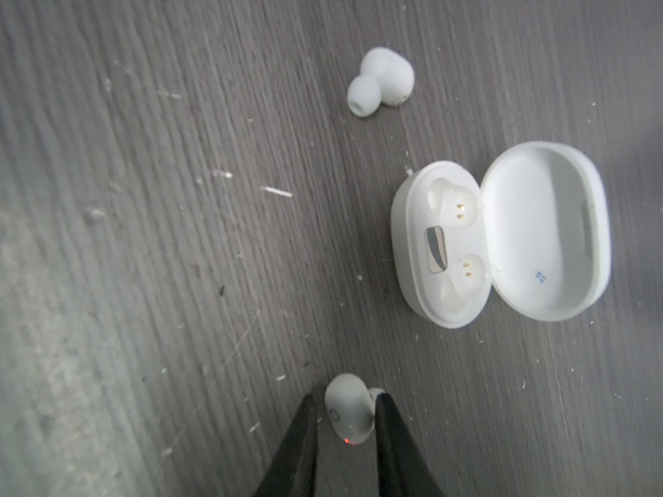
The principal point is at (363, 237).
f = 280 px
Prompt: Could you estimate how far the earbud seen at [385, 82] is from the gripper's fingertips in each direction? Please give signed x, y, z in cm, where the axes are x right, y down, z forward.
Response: (1.5, -10.7, 1.1)

